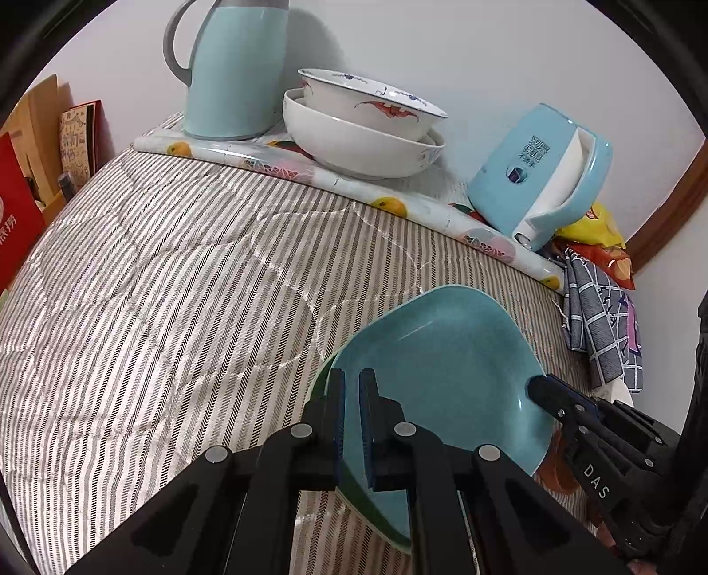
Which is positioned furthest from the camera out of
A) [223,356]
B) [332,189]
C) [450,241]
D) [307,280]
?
[450,241]

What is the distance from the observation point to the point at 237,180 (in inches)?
9.76

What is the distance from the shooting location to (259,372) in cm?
15.7

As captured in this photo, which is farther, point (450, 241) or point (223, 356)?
point (450, 241)

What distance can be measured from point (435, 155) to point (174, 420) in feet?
1.06

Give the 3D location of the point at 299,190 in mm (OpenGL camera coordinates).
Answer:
(-55, 100, -264)

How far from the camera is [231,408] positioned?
0.14m

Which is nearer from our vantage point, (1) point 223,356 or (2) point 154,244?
(1) point 223,356

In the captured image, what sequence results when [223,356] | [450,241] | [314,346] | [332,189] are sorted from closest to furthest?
1. [223,356]
2. [314,346]
3. [332,189]
4. [450,241]

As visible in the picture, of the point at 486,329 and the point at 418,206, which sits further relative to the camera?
the point at 418,206

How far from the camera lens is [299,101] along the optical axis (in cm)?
24.8

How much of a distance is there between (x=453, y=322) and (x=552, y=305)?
0.23 metres

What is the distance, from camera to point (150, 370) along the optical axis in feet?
0.43

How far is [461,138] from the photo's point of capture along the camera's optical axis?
37.2 centimetres

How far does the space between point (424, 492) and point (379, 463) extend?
0.02m

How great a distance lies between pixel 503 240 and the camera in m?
0.29

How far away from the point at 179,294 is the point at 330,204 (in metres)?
0.17

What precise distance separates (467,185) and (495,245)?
0.18 metres

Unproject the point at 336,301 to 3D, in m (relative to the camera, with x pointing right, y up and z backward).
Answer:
(-0.013, -0.010, -0.204)

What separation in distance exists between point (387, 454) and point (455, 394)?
122 mm

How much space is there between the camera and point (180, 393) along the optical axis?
5.21 inches

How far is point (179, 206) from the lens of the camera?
0.686ft

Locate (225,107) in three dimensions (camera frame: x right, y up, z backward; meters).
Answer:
(-0.149, 0.217, -0.243)
